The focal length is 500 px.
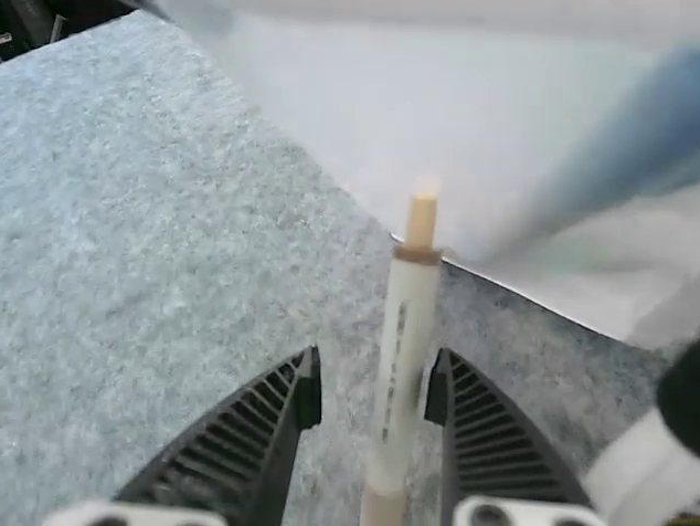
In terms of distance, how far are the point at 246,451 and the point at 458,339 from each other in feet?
0.448

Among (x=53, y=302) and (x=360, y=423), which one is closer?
(x=360, y=423)

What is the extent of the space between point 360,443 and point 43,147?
27.8 centimetres

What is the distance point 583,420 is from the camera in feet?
0.614

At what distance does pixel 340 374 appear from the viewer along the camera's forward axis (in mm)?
208

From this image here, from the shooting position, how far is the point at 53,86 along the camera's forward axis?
369 mm

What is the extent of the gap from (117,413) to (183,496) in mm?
150

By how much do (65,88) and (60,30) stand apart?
1.723m

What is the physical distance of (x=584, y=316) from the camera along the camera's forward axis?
204mm

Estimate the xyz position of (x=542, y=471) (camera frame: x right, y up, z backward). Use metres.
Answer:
(0.033, -0.035, -0.084)

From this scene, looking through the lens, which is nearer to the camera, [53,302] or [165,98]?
[53,302]

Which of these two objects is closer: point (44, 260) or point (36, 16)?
point (44, 260)

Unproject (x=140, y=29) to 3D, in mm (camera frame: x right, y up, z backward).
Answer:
(-169, 189, -409)

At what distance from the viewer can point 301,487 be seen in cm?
18.5

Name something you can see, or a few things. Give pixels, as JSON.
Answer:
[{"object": "cream pen", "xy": [409, 297]}, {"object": "pouch", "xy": [439, 121]}]

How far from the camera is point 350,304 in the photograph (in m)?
0.226

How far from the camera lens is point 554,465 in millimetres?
86

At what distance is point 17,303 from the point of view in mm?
248
